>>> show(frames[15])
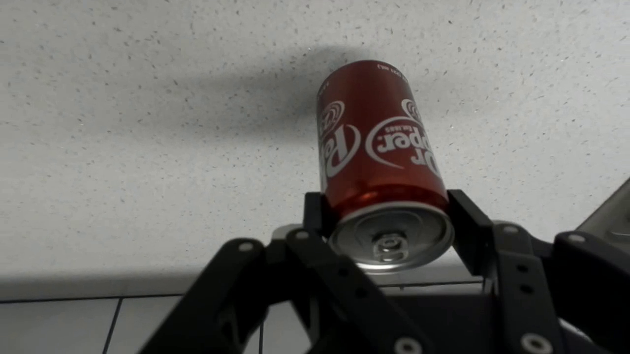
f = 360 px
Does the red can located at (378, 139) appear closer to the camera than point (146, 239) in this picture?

Yep.

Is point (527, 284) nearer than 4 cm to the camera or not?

Nope.

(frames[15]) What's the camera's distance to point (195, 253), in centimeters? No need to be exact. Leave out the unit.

43

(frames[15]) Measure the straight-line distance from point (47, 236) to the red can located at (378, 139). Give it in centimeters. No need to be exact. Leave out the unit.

40

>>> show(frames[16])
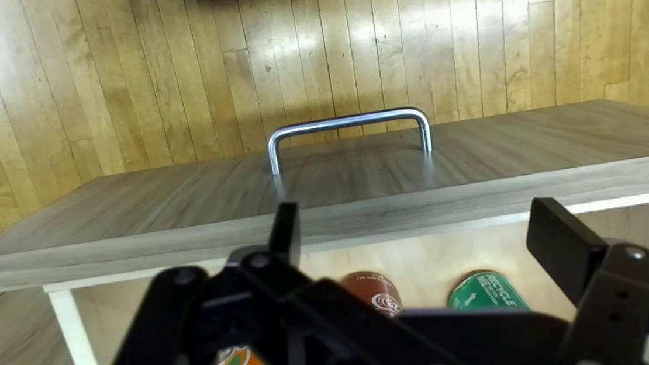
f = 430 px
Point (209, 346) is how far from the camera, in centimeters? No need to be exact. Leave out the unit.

11

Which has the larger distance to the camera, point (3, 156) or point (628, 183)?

point (3, 156)

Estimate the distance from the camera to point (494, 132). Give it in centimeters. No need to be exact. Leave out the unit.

29

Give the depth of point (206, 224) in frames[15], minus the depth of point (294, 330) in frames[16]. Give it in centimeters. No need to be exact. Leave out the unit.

29

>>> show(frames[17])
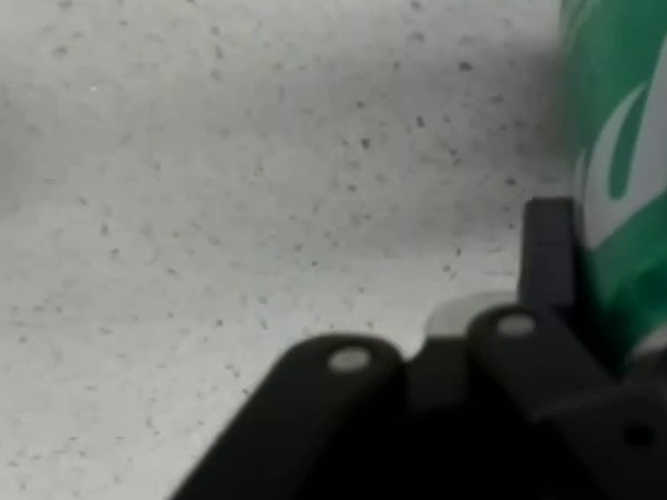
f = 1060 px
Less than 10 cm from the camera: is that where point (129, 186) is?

Nope.

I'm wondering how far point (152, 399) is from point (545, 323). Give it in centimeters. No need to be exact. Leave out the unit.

20

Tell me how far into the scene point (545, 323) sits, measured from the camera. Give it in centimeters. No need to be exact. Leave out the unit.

12

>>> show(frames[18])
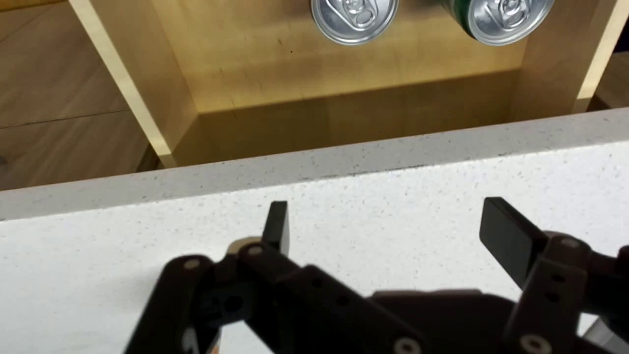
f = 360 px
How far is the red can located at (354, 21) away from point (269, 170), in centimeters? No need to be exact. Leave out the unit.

12

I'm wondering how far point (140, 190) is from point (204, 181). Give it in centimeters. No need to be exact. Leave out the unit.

5

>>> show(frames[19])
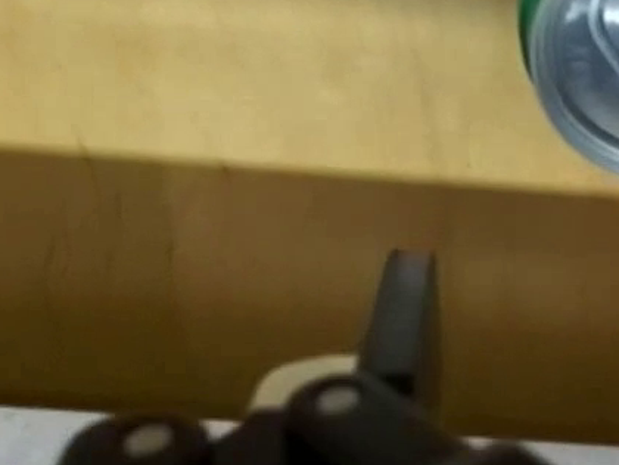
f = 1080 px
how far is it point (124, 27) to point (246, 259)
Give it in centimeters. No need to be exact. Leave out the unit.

8

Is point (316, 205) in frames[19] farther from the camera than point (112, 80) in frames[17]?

Yep.

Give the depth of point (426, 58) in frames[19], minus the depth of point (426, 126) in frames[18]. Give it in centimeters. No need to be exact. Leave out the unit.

-12

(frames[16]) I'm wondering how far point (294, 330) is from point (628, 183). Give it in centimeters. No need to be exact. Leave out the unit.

20

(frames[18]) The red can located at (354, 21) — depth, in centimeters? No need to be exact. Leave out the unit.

23

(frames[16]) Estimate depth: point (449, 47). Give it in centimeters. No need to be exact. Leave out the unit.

96

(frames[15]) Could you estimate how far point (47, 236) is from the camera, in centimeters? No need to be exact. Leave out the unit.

39

